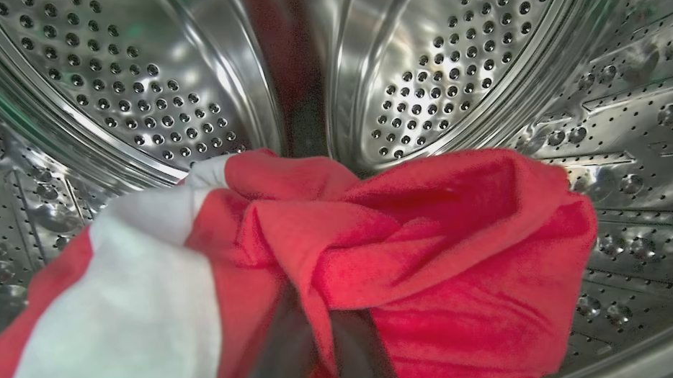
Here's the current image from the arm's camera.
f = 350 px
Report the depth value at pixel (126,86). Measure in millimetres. Estimated at 303 millimetres.
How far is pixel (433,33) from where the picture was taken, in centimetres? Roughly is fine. Pixel (433,33) sits about 30 centimetres away.
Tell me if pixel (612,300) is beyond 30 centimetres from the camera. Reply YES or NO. NO
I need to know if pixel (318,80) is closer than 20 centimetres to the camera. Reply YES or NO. NO
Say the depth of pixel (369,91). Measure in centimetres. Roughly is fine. Approximately 32 centimetres.
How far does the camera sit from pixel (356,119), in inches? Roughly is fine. Pixel (356,119) sits about 13 inches away.
